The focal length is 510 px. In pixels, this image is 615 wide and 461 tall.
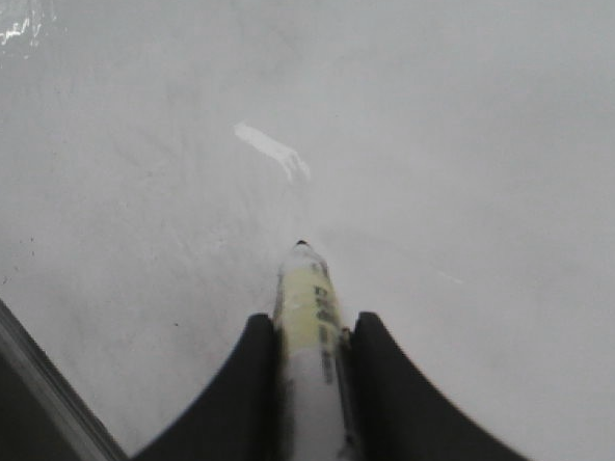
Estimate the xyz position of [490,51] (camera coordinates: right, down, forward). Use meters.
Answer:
(0.063, -0.061, 0.173)

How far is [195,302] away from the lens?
223 mm

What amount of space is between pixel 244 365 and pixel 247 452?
2.4 centimetres

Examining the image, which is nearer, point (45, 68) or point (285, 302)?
point (285, 302)

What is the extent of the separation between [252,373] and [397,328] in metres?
0.106

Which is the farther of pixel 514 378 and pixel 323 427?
pixel 514 378

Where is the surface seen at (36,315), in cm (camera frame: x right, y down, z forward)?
(-13.9, 4.3, 26.7)

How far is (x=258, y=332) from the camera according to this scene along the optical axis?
0.104 m

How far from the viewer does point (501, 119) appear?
0.171 metres

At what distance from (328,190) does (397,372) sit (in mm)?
118

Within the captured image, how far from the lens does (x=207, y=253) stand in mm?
222

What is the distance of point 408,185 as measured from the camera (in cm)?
18.4

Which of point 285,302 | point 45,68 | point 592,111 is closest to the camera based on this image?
point 285,302

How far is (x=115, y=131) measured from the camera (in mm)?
247

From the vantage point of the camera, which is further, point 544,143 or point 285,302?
point 544,143

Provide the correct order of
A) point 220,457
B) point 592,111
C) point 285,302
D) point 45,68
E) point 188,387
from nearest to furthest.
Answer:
1. point 220,457
2. point 285,302
3. point 592,111
4. point 188,387
5. point 45,68

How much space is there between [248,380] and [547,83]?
0.456ft

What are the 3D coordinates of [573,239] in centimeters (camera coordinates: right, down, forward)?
(8.4, 0.3, 16.0)

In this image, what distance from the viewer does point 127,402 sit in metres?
0.238

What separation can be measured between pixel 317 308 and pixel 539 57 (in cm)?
11.8

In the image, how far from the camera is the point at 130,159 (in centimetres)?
24.3

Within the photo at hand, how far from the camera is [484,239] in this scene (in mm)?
172

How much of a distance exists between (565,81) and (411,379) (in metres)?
0.124
